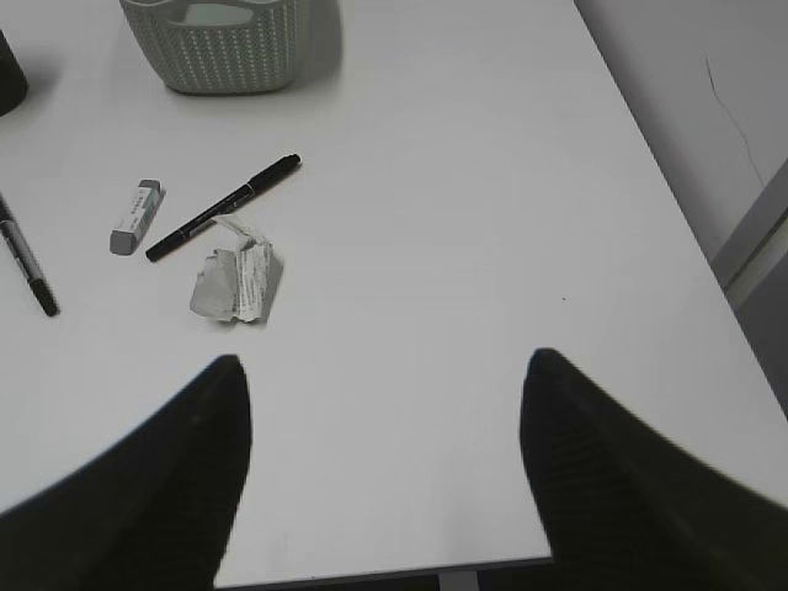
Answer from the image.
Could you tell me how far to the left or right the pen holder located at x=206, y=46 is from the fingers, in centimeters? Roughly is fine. 14 centimeters left
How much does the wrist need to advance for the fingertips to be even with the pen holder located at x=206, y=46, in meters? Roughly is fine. 0.41 meters
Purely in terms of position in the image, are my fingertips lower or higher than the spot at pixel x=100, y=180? lower
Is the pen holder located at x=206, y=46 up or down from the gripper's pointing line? up
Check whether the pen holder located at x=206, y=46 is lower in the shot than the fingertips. no
